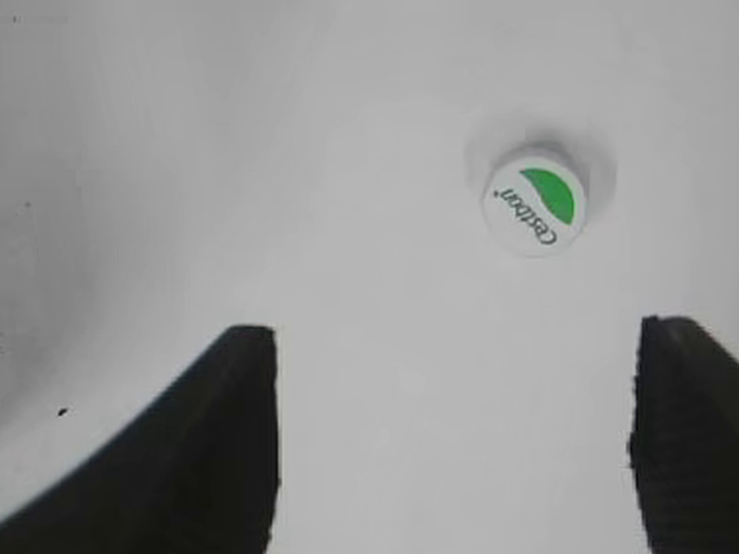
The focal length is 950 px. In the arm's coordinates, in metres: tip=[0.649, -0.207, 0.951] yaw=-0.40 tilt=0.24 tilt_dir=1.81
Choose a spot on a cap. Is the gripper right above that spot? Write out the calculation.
Cap: at (535, 203)
Spot straight below the gripper: (529, 151)
Error right in the picture: about 0.002 m
Error up in the picture: about -0.015 m
Picture right, in the arm's axes = (cos(yaw), sin(yaw)) = (cos(-0.40), sin(-0.40)) = (0.921, -0.389)
Picture up, in the arm's axes = (-sin(yaw), cos(yaw)) = (0.389, 0.921)
Move = error right * picture right + error up * picture up = 0.002 * (0.921, -0.389) + (-0.015) * (0.389, 0.921) = (-0.004, -0.015) m
New position = tip + move = (0.649, -0.207) + (-0.004, -0.015) = (0.645, -0.222) m
Length of the move = sqrt((-0.004)^2 + (-0.015)^2) = 0.016 m
Lined up (within 0.02 m)? 0.016 < 0.02, so yes
